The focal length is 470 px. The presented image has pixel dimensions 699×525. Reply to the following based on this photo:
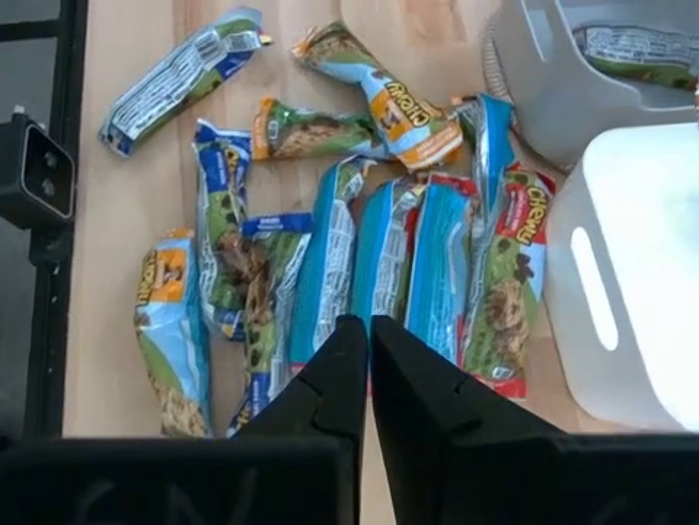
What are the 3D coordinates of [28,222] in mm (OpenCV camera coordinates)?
(-181, -23, 259)

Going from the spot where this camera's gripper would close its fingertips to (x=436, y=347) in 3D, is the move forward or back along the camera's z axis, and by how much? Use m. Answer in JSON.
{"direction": "forward", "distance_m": 0.139}

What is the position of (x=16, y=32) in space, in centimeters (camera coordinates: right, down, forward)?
(-98.1, -67.6, 134.4)

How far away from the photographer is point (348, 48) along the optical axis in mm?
299

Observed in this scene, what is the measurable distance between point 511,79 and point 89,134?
0.277m

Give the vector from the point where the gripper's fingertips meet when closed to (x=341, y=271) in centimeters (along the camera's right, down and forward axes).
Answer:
(-1.1, -1.3, 14.8)

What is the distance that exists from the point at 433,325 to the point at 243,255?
0.108 m

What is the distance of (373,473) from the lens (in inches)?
9.56

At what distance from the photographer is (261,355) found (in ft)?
0.763

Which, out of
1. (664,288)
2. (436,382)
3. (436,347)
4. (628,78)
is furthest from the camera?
(628,78)

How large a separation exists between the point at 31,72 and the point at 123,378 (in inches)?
56.54

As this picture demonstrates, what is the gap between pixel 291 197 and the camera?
29.4 cm

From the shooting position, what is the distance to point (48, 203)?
0.253 metres

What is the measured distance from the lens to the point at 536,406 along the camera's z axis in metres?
0.258

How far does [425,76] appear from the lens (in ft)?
1.082

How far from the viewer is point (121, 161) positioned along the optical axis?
11.74 inches

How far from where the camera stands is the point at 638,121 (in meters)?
0.247

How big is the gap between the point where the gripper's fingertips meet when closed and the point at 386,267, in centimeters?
15.3

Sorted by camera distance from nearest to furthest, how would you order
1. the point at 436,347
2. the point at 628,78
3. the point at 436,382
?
the point at 436,382
the point at 436,347
the point at 628,78

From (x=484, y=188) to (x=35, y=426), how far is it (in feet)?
0.920

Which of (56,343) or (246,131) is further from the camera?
(246,131)

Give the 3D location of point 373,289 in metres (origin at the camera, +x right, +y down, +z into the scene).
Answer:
(0.013, 0.014, 0.255)

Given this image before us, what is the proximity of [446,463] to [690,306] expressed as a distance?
28.1cm

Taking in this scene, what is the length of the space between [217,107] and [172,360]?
17.3cm

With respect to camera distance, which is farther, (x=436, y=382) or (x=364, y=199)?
(x=364, y=199)

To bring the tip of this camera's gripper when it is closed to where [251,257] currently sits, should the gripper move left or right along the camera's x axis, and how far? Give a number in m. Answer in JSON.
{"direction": "left", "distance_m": 0.059}

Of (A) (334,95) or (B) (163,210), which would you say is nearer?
(B) (163,210)
